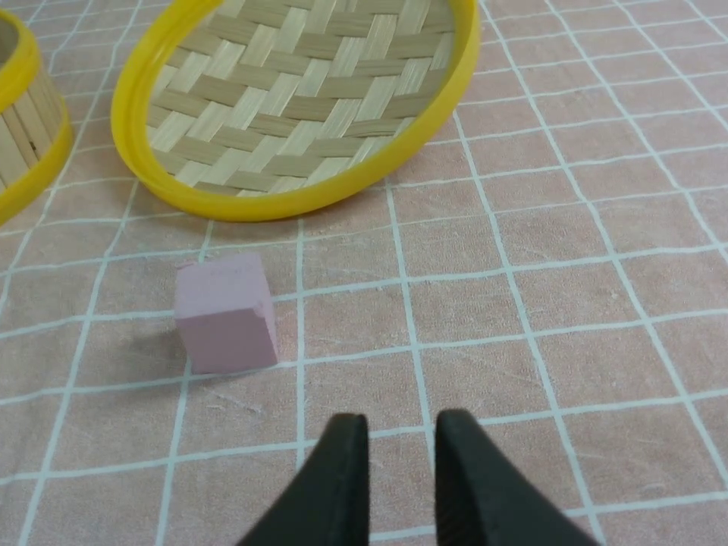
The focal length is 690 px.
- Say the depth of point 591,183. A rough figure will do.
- 15 inches
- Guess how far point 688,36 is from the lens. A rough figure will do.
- 19 inches
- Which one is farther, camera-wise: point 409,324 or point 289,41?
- point 289,41
